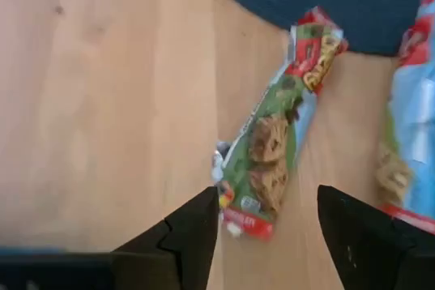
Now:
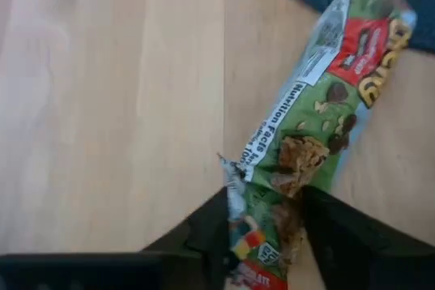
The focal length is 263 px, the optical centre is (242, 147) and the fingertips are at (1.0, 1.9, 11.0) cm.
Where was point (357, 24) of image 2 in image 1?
[303, 42]
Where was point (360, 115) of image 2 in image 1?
[306, 97]
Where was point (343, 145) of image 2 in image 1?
[294, 116]
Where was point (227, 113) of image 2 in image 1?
[219, 104]
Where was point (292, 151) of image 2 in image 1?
[262, 126]
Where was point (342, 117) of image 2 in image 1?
[293, 99]
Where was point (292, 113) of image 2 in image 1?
[263, 103]
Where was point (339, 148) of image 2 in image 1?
[292, 118]
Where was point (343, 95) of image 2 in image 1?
[291, 84]
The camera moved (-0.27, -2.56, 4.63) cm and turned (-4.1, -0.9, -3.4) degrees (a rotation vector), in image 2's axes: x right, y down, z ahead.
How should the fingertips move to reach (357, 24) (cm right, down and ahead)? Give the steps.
In image 1: (303, 42)
Lens distortion: small
With the camera's turn undone = (303, 42) rotated by (4.1, 0.9, 3.4) degrees = (316, 23)
Disparity in x = 316 - 357 = -41 px
Pixels from centre = 316 - 242 = 74 px
Depth = (focal length * move right - pixels from centre * move ahead) / disparity = (263 * (-0.27) - 74 * 4.63) / (-41) = (-71.01 - 342.62) / (-41) = -413.63 / (-41) = 10.1 cm
Right of the camera = (x - centre x) * depth / focal length = (357 - 242) * 10.1 / 263 = 4.4 cm
Down from the camera = (y - centre y) * depth / focal length = (24 - 147) * 10.1 / 263 = -4.7 cm
From the fingertips = (right, down, depth) - fingertips = (4.4, -4.7, 10.1) - (1.0, 1.9, 11.0) = (3.4, -6.6, -0.9) cm
If I closed now, would that point be between the fingertips? no
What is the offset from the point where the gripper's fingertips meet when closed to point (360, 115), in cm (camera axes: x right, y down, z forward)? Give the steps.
In image 1: (306, 97)
Lens distortion: small
With the camera's turn undone = (306, 97) rotated by (4.1, 0.9, 3.4) degrees = (315, 81)
Disparity in x = 315 - 360 = -45 px
Pixels from centre = 315 - 242 = 73 px
Depth = (focal length * move right - pixels from centre * move ahead) / disparity = (263 * (-0.27) - 73 * 4.63) / (-45) = (-71.01 - 337.99) / (-45) = -409 / (-45) = 9.1 cm
Right of the camera = (x - centre x) * depth / focal length = (360 - 242) * 9.1 / 263 = 4.1 cm
Down from the camera = (y - centre y) * depth / focal length = (115 - 147) * 9.1 / 263 = -1.1 cm
From the fingertips = (right, down, depth) - fingertips = (4.1, -1.1, 9.1) - (1.0, 1.9, 11.0) = (3.1, -3.0, -1.9) cm
If I closed now, would that point be between the fingertips? no
